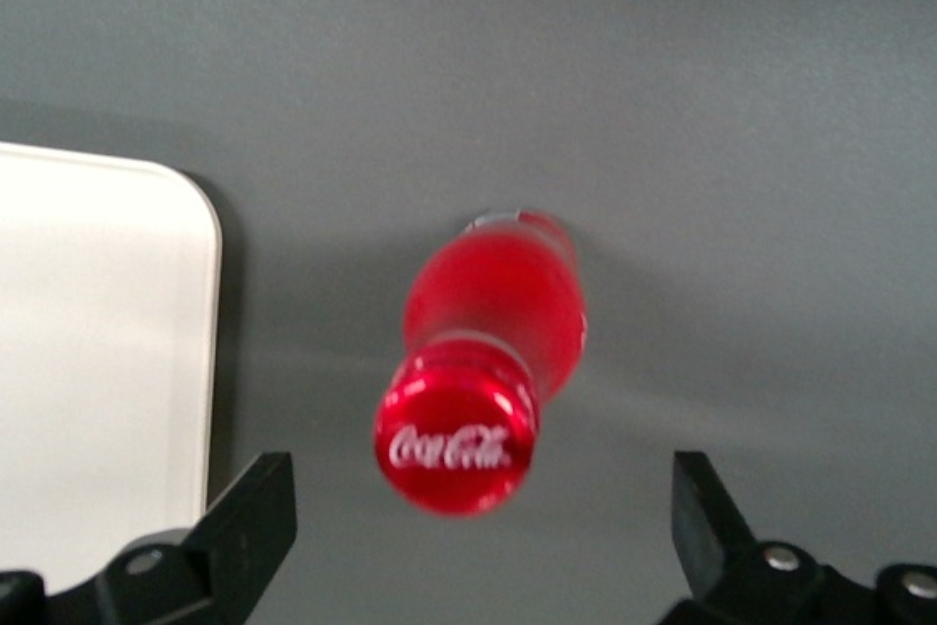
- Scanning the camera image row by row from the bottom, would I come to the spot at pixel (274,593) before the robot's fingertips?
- Yes.
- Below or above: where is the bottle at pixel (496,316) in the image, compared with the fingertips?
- In the image, the bottle at pixel (496,316) is above the fingertips.
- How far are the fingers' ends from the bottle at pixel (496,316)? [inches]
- The bottle at pixel (496,316) is 1.5 in away.
